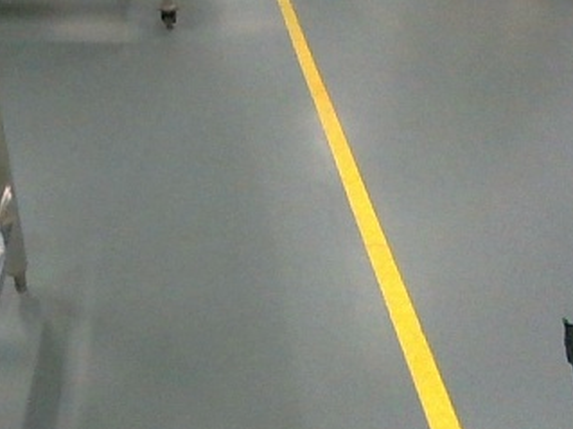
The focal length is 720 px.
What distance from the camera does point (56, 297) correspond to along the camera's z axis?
1.535m

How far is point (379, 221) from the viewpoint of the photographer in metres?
1.853

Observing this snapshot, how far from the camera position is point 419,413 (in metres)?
1.367

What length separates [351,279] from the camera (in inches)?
65.41

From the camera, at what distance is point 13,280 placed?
61.55 inches

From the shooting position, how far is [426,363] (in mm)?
1471

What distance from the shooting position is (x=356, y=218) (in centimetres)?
185.9

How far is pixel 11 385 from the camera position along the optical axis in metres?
1.337
